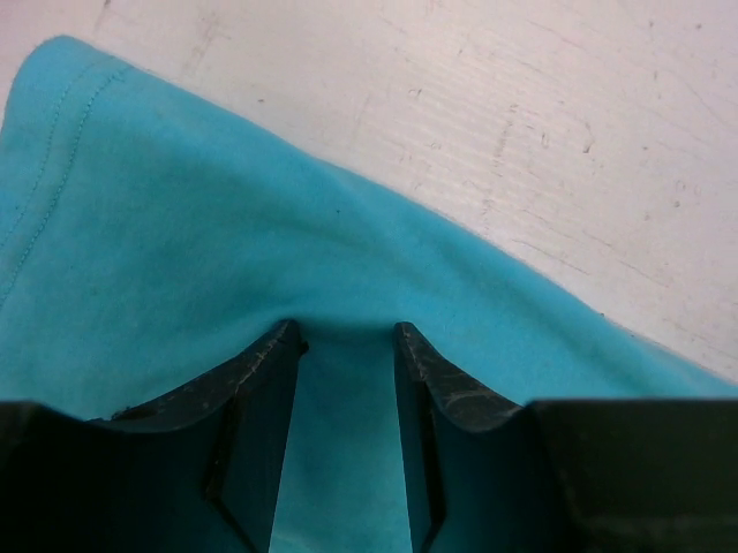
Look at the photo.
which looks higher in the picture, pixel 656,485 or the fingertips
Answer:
the fingertips
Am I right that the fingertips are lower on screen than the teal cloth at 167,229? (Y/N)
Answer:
Y
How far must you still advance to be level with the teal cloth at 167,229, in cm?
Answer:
2.2 centimetres
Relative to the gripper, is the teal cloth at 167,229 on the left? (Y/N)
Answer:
Y
